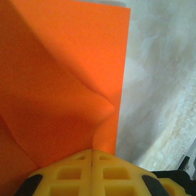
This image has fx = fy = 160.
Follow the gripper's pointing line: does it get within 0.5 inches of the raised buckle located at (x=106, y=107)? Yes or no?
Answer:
no
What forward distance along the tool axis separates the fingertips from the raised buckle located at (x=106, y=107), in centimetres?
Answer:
1.1
